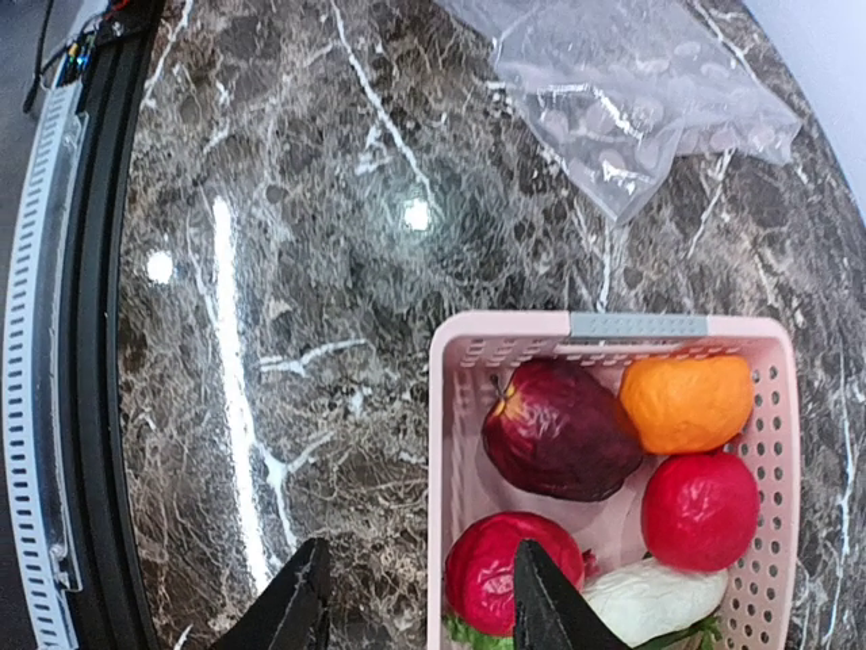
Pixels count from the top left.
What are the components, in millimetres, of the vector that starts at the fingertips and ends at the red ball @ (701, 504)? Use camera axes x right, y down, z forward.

(148, 42, 109)

